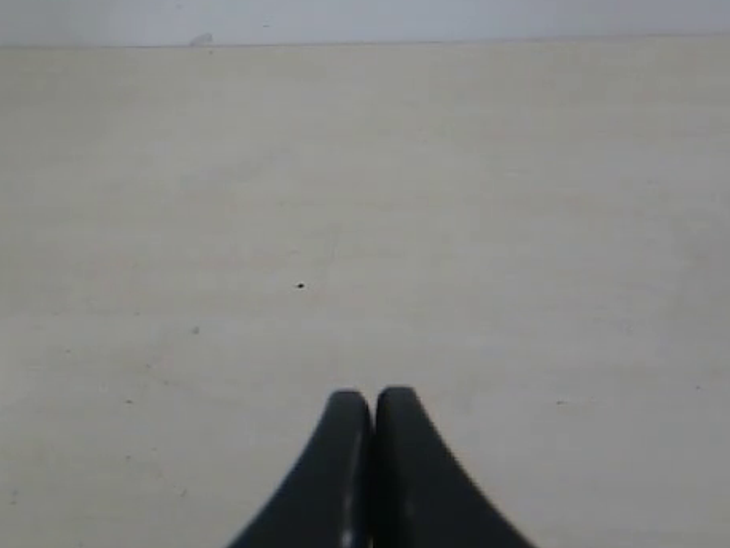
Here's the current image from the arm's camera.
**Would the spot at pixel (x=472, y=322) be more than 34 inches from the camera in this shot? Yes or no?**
no

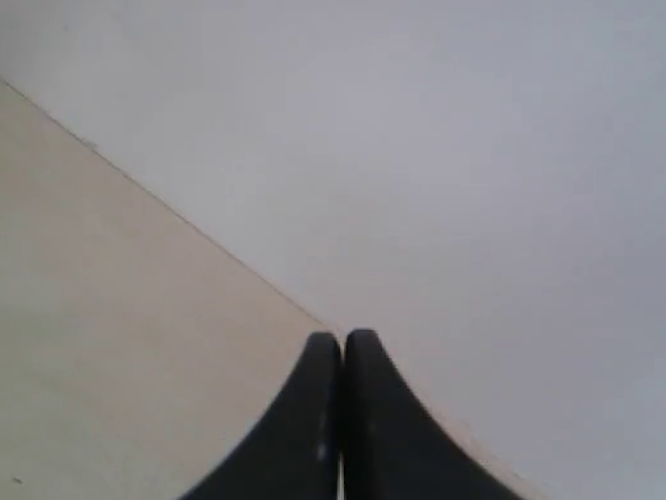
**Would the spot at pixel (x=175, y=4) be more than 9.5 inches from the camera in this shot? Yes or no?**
yes

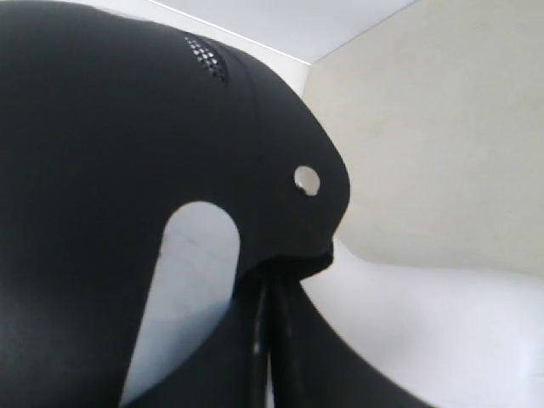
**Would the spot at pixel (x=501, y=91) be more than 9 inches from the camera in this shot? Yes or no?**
yes

